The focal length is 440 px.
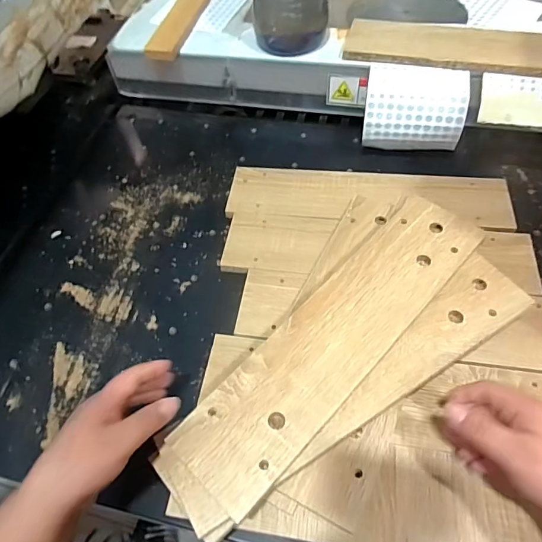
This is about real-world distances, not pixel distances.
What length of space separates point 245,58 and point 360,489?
0.582 m

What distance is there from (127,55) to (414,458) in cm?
67.7

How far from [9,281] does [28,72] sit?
0.261 meters

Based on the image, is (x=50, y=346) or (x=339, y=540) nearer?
(x=339, y=540)

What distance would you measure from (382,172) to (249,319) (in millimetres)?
304

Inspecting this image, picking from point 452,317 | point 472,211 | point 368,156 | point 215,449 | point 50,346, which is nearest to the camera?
point 215,449

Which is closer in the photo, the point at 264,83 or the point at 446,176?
the point at 446,176

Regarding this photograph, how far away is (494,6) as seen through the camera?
68.0 cm

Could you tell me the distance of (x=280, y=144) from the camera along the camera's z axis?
2.253 ft

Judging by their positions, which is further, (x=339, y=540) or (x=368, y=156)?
(x=368, y=156)

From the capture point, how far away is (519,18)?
65.2 centimetres

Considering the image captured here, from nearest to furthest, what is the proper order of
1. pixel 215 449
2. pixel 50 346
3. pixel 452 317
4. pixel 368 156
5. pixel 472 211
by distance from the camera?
pixel 215 449
pixel 452 317
pixel 50 346
pixel 472 211
pixel 368 156

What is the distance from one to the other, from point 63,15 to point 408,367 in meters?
0.604

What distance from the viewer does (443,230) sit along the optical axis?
1.572ft

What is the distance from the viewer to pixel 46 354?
0.496 metres

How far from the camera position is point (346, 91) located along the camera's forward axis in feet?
2.099

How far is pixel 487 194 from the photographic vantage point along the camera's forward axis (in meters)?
0.581

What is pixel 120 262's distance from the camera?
1.869ft

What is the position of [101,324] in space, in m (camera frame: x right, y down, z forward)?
(-0.200, 0.063, 0.517)

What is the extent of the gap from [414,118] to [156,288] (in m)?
0.408

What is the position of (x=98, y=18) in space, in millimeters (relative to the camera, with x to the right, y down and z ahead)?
(-341, -499, 863)

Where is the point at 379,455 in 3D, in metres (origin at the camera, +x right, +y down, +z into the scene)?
(0.096, 0.163, 0.385)

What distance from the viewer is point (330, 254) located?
53.7 centimetres
